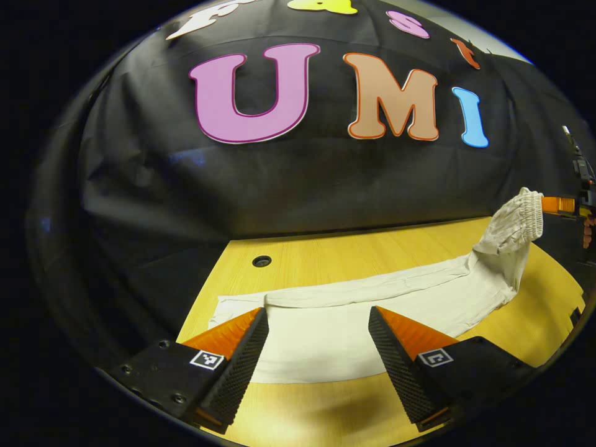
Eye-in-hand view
> what is distance of the spot at x=206, y=118 to the camera
Roughly is fine.
The spot at x=206, y=118 sits about 21 centimetres away.
> What's the z-distance of the spot at x=174, y=156 from the camera? Roughly is fine.
Somewhere near 23 centimetres.
> What's the distance from my viewpoint to the spot at x=180, y=132? Roughly is fine.
Close to 21 centimetres.
> What depth does the camera see the spot at x=314, y=146 at? Roughly is fine.
The depth is 25 centimetres.
> How far back from the lens is the spot at x=160, y=155? Roughly is fine.
About 23 centimetres.
> What's the depth to the spot at x=214, y=153? Roughly is fine.
About 24 centimetres from the camera.
> Tell me how far into the scene the spot at x=434, y=149 sits, measured from the camera. Roughly is fine.
The spot at x=434, y=149 sits about 24 centimetres away.
> What is the true 3D distance from the spot at x=174, y=156 to the spot at x=314, y=146? Roughly is fine.
About 20 centimetres apart.
